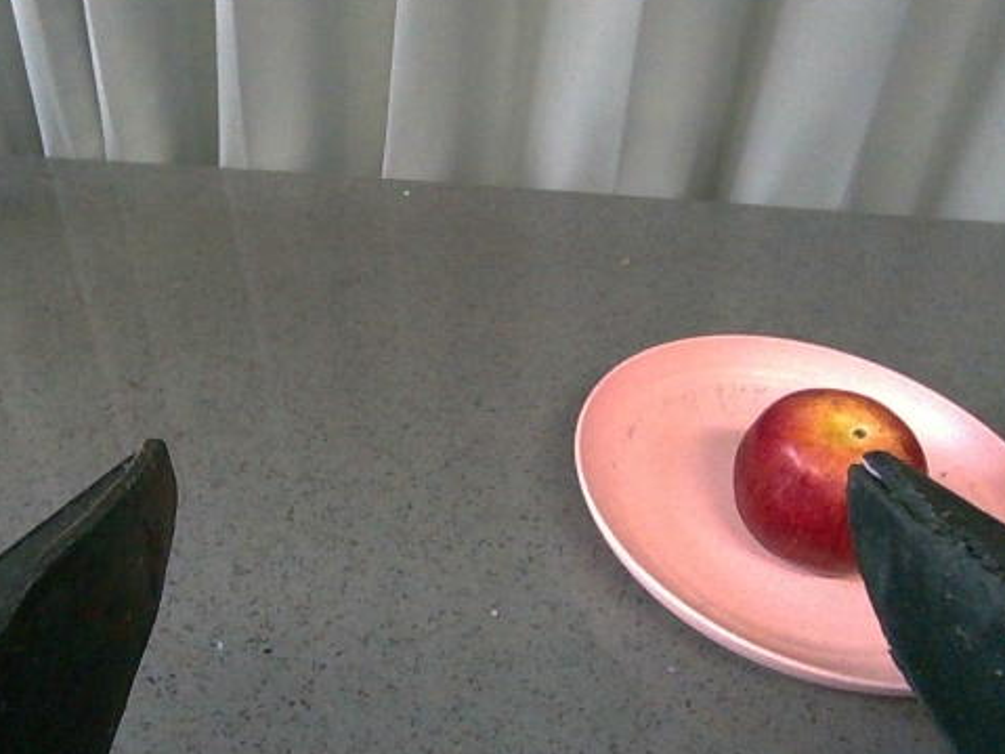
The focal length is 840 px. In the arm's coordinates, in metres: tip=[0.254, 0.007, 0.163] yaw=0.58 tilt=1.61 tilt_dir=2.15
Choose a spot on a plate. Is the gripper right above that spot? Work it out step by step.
Plate: pixel (664, 423)
Where the gripper would land: below the image
Offset right in the image ≈ 0.130 m
Offset up in the image ≈ 0.300 m
Image right, in the arm's axes = (cos(yaw), sin(yaw)) = (cos(0.58), sin(0.58)) = (0.836, 0.548)
Image up, in the arm's axes = (-sin(yaw), cos(yaw)) = (-0.548, 0.836)
Move = offset right × image right + offset up × image up = 0.130 × (0.836, 0.548) + 0.300 × (-0.548, 0.836) = (-0.056, 0.322) m
Target = tip + move = (0.254, 0.007) + (-0.056, 0.322) = (0.198, 0.329) m
Length of the move = √((-0.056)² + 0.322²) = 0.327 m
Lined up (within 0.02 m)? 0.327 ≥ 0.02, so no
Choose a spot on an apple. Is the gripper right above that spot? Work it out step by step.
Apple: pixel (798, 450)
Where the gripper would land: below the image
Offset right in the image ≈ 0.157 m
Offset up in the image ≈ 0.209 m
Image right, in the arm's axes = (cos(yaw), sin(yaw)) = (cos(0.58), sin(0.58)) = (0.836, 0.548)
Image up, in the arm's axes = (-sin(yaw), cos(yaw)) = (-0.548, 0.836)
Move = offset right × image right + offset up × image up = 0.157 × (0.836, 0.548) + 0.209 × (-0.548, 0.836) = (0.017, 0.261) m
Target = tip + move = (0.254, 0.007) + (0.017, 0.261) = (0.271, 0.268) m
Length of the move = √(0.017² + 0.261²) = 0.262 m
Lined up (within 0.02 m)? 0.262 ≥ 0.02, so no
